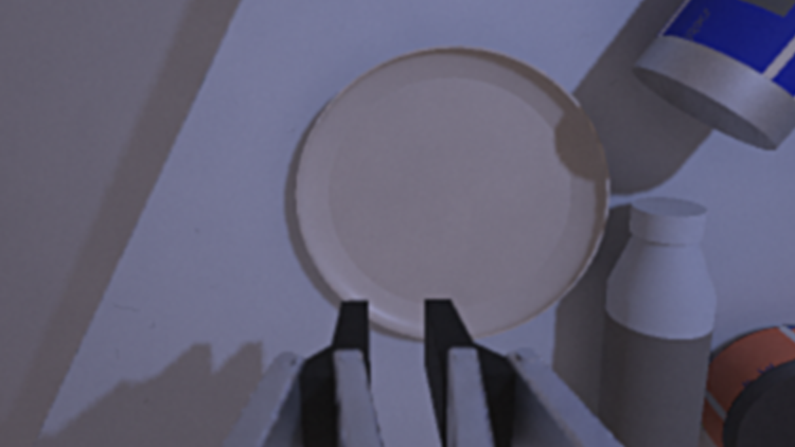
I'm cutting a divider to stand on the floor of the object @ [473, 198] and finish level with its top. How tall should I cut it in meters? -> 0.009
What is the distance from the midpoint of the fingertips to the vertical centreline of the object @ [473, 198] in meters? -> 0.023
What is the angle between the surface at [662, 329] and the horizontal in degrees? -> 18
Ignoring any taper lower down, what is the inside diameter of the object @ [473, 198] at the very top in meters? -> 0.154
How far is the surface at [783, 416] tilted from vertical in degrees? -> 90
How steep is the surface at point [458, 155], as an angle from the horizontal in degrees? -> 0
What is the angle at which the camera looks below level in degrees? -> 70
